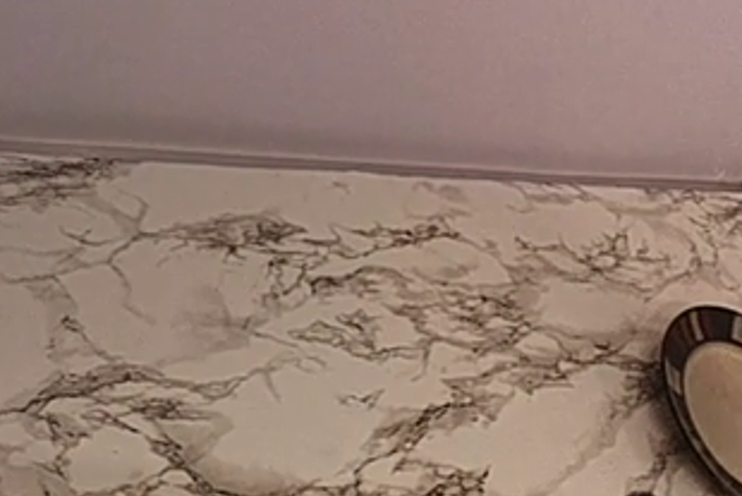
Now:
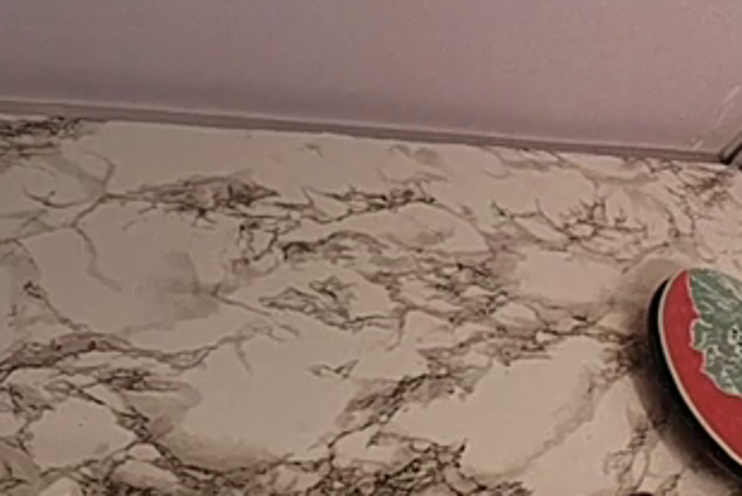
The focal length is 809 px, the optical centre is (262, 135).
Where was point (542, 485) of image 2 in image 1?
out of view
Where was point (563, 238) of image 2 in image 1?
[586, 269]
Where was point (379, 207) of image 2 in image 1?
[404, 242]
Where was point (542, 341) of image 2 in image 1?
[564, 370]
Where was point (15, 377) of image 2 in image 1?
[53, 406]
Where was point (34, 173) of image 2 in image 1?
[70, 212]
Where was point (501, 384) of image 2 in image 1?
[523, 412]
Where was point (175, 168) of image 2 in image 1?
[207, 207]
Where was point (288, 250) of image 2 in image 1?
[316, 284]
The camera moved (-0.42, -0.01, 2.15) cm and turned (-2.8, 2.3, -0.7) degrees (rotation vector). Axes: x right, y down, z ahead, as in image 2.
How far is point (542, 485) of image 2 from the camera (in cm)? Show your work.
In image 1: out of view, so can't triangulate
Depth by eye ≈ 48.0 cm
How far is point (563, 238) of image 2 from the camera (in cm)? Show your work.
In image 1: (586, 269)
Lens distortion: too large to triangulate
Depth by eye ≈ 67.4 cm
